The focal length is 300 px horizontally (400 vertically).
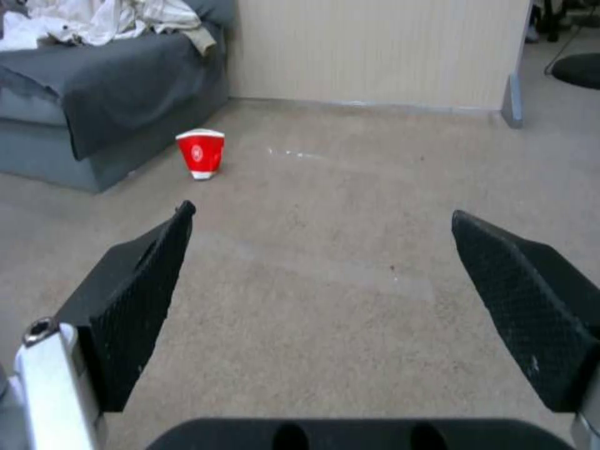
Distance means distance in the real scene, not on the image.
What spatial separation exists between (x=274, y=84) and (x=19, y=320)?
1109 millimetres

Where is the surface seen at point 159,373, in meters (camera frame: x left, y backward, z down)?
(0.230, -0.499, 0.182)

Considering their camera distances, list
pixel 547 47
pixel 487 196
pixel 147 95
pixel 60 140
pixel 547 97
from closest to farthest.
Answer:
pixel 487 196 → pixel 60 140 → pixel 147 95 → pixel 547 97 → pixel 547 47

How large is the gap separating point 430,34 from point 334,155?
54.3 cm

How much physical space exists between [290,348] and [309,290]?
110 millimetres

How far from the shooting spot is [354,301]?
0.57m

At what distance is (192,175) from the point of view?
3.220ft

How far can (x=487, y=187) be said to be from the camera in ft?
2.65

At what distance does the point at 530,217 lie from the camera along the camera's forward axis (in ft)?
2.29

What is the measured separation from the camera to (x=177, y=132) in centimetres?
118.0

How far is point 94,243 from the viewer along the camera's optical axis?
77.1 centimetres

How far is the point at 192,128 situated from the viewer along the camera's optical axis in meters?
1.26

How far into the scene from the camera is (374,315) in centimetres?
54.1

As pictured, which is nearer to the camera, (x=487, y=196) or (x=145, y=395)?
(x=145, y=395)

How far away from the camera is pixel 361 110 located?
1273 mm

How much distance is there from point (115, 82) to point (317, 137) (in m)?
0.65

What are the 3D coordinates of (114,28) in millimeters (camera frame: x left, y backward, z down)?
(661, -1081, -524)

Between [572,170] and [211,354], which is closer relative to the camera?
[211,354]

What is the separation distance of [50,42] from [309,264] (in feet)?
3.44

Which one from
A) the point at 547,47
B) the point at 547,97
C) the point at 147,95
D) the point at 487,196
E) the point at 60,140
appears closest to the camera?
the point at 487,196

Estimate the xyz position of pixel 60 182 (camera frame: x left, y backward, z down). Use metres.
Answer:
(0.778, -0.987, -0.102)

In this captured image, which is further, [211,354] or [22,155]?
[22,155]

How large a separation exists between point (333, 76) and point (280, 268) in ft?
2.87
